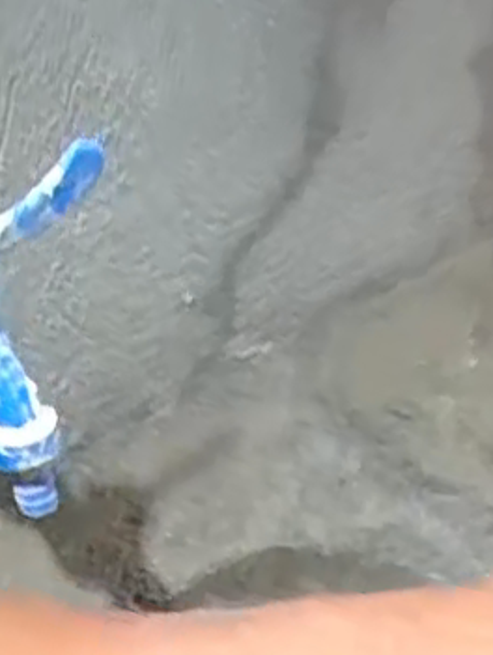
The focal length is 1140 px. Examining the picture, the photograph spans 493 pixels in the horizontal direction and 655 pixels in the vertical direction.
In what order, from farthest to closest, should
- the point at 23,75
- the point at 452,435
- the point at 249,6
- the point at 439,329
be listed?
the point at 439,329 → the point at 452,435 → the point at 249,6 → the point at 23,75

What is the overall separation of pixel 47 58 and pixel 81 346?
0.15m

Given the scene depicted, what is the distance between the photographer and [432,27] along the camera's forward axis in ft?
2.38

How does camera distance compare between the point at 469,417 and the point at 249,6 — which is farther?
the point at 469,417

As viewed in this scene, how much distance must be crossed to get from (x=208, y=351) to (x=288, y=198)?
9.9 cm

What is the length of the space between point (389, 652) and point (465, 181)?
0.58 metres

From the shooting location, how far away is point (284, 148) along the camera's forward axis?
634 mm

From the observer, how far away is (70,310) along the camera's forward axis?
1.915 ft

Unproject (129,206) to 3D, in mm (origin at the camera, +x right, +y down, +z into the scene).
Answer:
(-59, -61, 581)

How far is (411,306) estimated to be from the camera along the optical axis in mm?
747

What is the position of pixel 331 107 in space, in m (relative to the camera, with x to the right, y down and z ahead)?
(0.047, -0.123, 0.663)

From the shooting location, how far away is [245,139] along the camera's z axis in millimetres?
605

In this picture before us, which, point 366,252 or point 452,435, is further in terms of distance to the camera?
point 366,252

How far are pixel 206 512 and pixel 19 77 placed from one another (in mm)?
254

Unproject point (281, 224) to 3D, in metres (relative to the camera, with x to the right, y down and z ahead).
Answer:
(0.020, -0.058, 0.669)

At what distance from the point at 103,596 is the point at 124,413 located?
108 mm

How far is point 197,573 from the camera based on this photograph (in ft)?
1.93

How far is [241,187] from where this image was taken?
0.62 m

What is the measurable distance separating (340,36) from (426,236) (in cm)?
16.1

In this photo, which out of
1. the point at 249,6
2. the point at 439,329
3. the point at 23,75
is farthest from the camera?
the point at 439,329

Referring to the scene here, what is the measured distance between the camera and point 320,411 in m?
0.68

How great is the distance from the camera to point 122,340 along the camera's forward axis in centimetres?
61.5

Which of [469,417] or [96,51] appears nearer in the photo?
[96,51]
